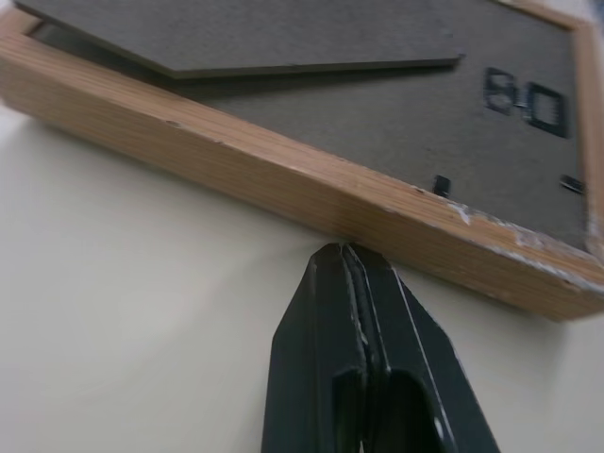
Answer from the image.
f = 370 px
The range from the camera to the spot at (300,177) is 87 millimetres.
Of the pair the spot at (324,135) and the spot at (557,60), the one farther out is the spot at (557,60).
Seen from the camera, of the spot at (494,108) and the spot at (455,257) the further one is the spot at (494,108).
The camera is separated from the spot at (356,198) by 87 millimetres.
